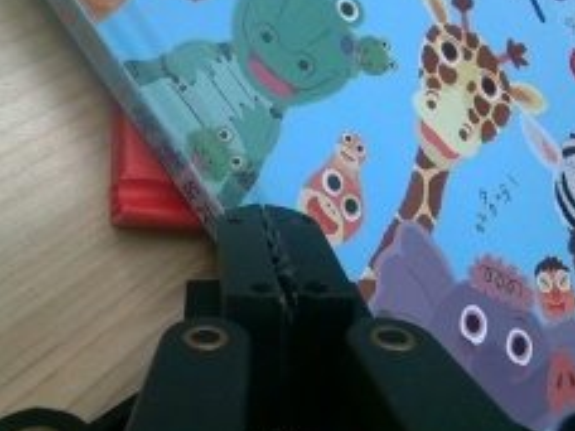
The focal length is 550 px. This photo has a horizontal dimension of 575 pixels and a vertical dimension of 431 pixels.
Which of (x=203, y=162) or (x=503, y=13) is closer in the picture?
(x=203, y=162)

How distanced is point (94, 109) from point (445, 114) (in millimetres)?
96

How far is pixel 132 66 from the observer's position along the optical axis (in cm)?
9.7

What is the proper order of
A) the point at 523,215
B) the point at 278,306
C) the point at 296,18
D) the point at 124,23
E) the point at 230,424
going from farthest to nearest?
the point at 523,215 → the point at 296,18 → the point at 124,23 → the point at 278,306 → the point at 230,424

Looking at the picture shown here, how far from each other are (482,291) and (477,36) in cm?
7.8

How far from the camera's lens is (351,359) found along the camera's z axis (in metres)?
0.07

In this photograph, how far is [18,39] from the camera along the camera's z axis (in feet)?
0.36

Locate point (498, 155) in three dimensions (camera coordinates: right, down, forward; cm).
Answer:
(6.1, -1.7, 17.2)

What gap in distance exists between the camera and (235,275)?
0.08m

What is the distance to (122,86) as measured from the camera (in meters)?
0.10

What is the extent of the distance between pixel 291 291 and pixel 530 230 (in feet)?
0.38

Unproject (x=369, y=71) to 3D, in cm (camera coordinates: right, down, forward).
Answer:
(2.0, -3.6, 14.4)

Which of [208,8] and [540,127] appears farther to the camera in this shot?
[540,127]

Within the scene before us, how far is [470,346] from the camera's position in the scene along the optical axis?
5.72 inches

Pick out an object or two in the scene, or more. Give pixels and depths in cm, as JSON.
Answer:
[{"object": "red book", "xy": [142, 190], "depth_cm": 10.7}]

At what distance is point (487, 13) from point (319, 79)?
3.14 inches

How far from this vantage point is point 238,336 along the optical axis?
0.238ft

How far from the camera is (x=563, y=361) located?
0.17 meters
